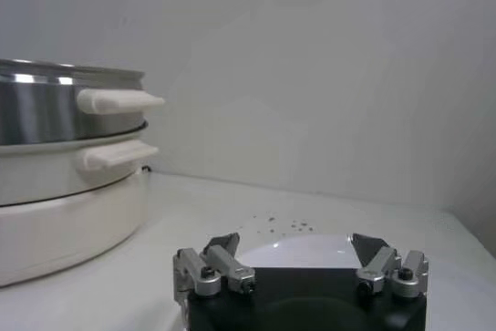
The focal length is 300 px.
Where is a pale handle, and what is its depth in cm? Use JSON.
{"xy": [98, 101], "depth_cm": 29.2}
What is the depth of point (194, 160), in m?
0.678
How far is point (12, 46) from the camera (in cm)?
69.8
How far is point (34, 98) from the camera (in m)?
0.266
